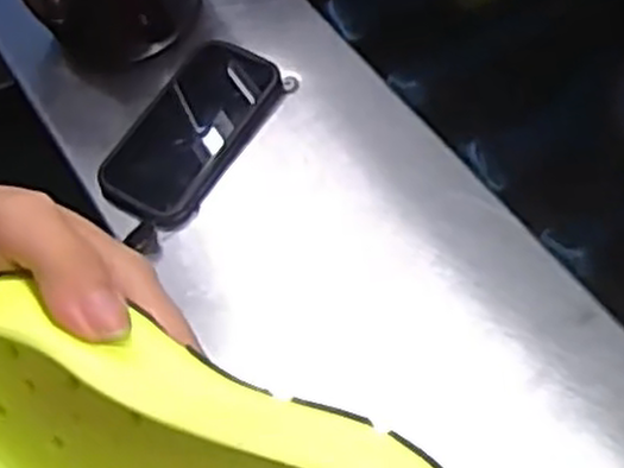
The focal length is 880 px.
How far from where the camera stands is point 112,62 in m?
0.713

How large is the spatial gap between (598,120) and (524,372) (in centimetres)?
23.7

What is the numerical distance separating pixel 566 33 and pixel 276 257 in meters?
0.324

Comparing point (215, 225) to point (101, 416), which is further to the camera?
point (215, 225)

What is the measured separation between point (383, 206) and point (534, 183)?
0.134m

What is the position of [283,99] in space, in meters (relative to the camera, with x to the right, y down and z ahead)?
(-0.023, -0.107, 0.688)

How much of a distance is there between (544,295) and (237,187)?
230 millimetres

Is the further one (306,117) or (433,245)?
(306,117)

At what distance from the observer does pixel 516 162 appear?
0.701 meters

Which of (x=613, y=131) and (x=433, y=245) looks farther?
(x=613, y=131)

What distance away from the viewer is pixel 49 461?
0.289 meters

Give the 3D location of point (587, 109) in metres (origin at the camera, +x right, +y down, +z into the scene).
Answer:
(0.221, -0.101, 0.705)

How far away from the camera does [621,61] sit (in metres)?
0.716

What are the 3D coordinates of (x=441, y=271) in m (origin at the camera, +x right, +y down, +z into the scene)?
(0.087, 0.024, 0.606)

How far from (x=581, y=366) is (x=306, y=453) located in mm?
366

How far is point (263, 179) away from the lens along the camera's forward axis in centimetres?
65.6

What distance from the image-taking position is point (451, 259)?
60.9 centimetres

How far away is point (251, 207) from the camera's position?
0.647m

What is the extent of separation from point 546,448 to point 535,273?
11.3cm

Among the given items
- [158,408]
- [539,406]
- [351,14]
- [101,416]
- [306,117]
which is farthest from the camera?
[351,14]

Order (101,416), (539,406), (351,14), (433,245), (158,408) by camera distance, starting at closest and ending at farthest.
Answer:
(158,408) < (101,416) < (539,406) < (433,245) < (351,14)

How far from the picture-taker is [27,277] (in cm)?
27.5

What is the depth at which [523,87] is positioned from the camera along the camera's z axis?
2.392ft
